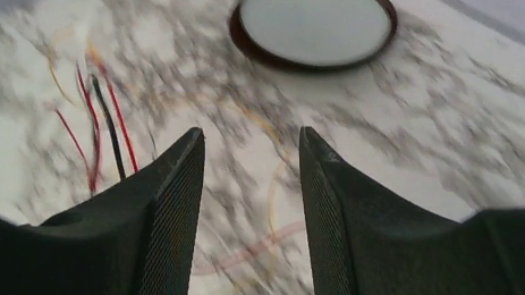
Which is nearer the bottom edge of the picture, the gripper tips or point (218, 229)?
point (218, 229)
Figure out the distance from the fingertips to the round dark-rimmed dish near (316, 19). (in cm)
41.3
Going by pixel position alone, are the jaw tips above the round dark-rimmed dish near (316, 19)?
no
